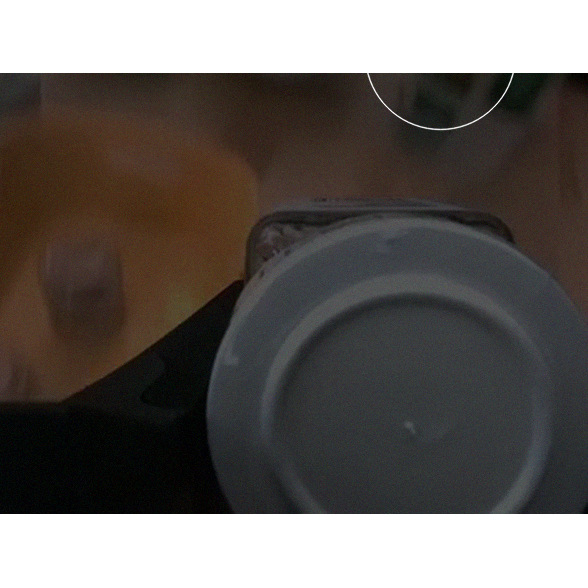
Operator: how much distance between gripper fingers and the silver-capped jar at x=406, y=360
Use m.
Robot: approximately 0.051 m
